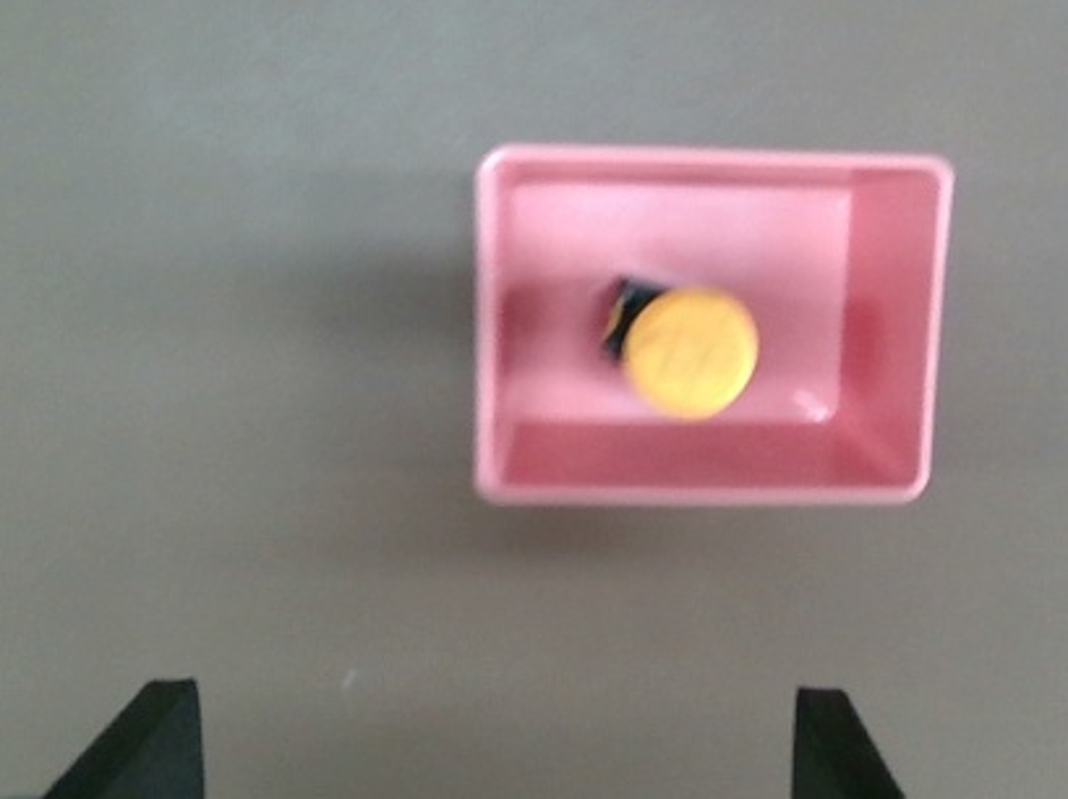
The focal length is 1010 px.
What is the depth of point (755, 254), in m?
0.379
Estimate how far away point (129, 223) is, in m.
0.363
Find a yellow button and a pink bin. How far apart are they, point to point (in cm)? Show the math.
Yellow button: at (690, 343), depth ≈ 30.1 cm
Pink bin: at (831, 244), depth ≈ 38.0 cm
Offset in the image plane ≈ 7.3 cm
Depth offset = 38.0 − 30.1 = 7.9 cm
Total distance = √(offset in the image plane² + depth offset²) = √(7.3² + 7.9²) = 10.8 cm
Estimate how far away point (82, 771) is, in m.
0.123
